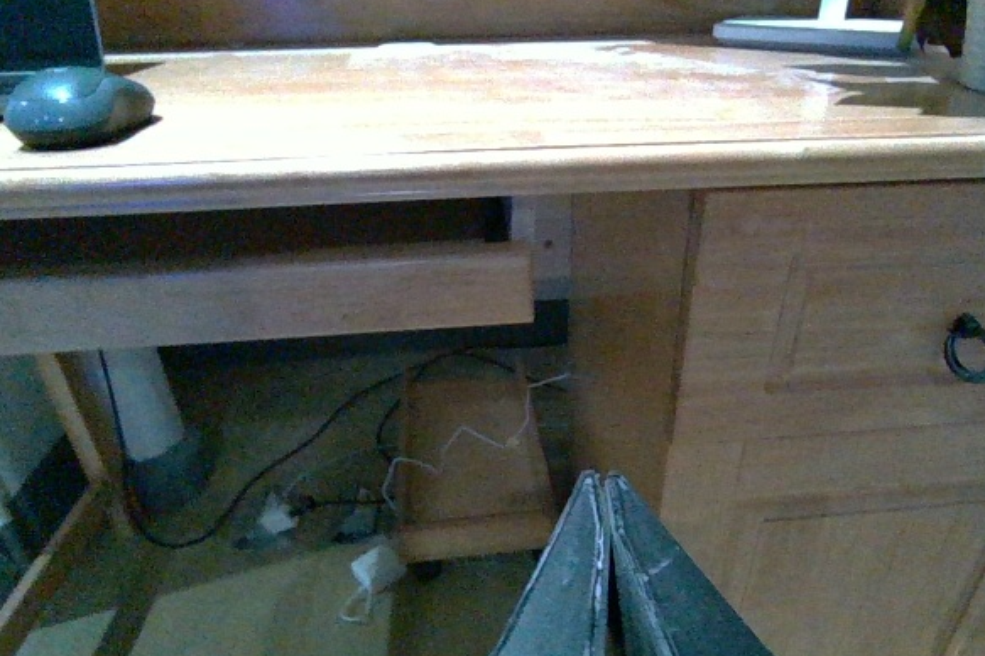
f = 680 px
### Move the end effector until it points at the mouse at 65,107 — how far in each direction, sideways and vertical? No need to be exact.
Slide 11 inches left and 0 inches up.

